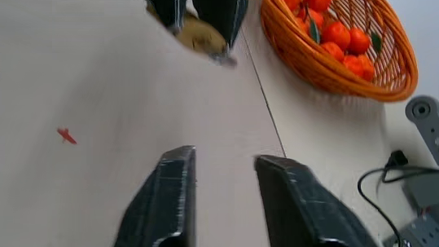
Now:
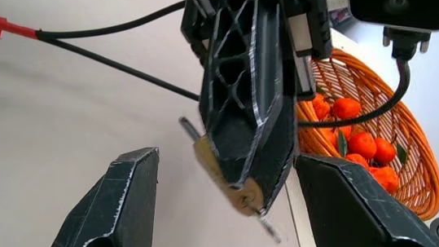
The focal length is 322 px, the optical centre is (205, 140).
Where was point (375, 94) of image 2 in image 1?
out of view
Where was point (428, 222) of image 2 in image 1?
[404, 104]
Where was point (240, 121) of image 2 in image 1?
moved
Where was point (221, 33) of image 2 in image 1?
moved
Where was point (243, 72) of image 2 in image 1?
moved
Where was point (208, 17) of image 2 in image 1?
out of view
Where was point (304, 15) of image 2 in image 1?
out of view
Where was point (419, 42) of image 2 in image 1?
out of view
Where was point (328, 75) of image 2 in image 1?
out of view
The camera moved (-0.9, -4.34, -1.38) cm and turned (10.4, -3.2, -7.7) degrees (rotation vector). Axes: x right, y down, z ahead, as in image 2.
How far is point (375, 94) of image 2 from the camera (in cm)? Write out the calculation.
In image 1: out of view, so can't triangulate
Estimated depth ≈ 51.2 cm
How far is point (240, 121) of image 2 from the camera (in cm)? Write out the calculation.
In image 1: it moved, so can't triangulate
Estimated depth ≈ 9.5 cm
